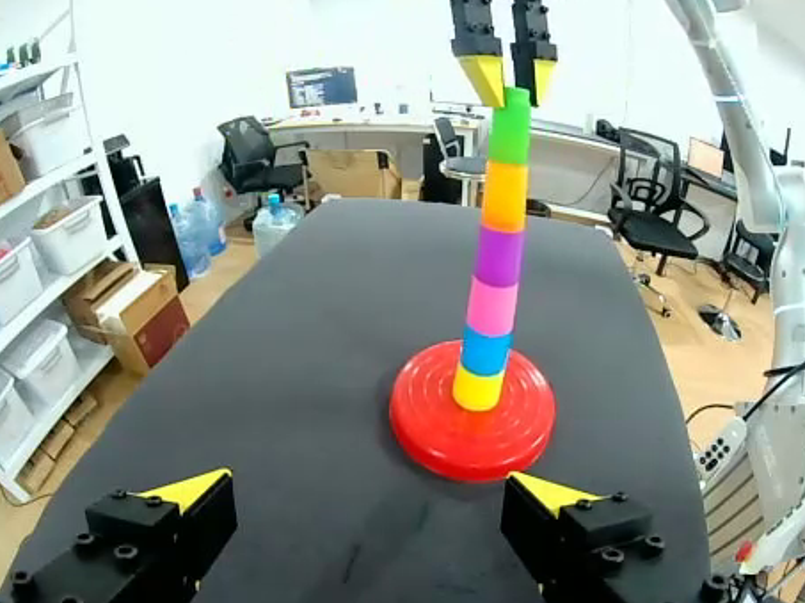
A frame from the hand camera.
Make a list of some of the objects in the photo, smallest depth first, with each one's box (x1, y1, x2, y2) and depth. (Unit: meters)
red round plate: [389, 342, 554, 482]; 0.341 m
cardboard box: [64, 261, 190, 375]; 1.449 m
black office chair: [608, 128, 709, 317]; 2.002 m
plastic water bottle: [169, 203, 210, 279]; 2.207 m
black office chair: [217, 116, 309, 229]; 2.403 m
plastic water bottle: [192, 187, 227, 258]; 2.444 m
computer monitor: [286, 68, 357, 109]; 2.465 m

